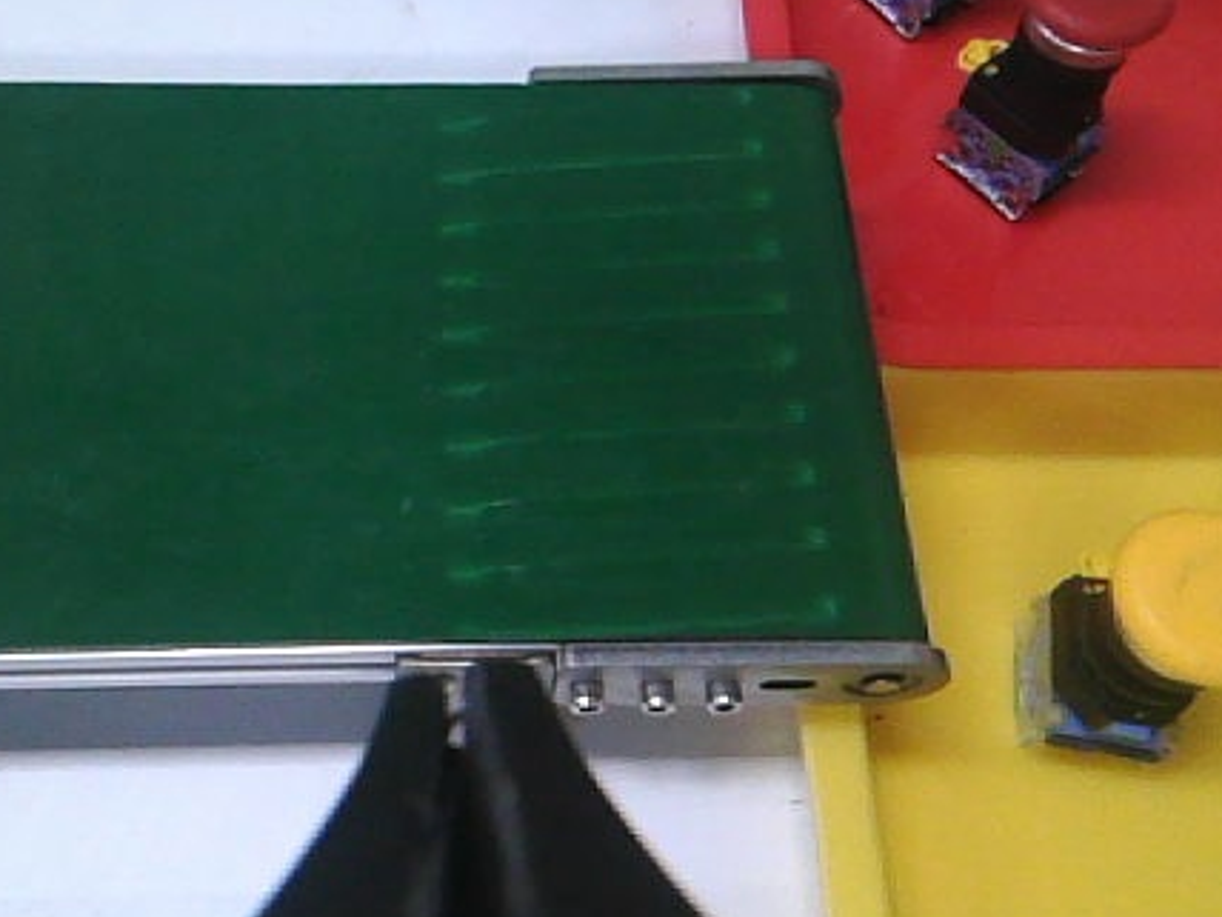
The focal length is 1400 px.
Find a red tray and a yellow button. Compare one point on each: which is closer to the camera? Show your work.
Red tray: at (1217, 241), depth ≈ 41.9 cm
Yellow button: at (1212, 607), depth ≈ 28.6 cm
Depths: 28.6 < 41.9
Closer to the camera: yellow button
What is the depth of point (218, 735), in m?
0.334
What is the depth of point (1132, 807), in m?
0.341
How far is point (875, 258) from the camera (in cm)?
41.6
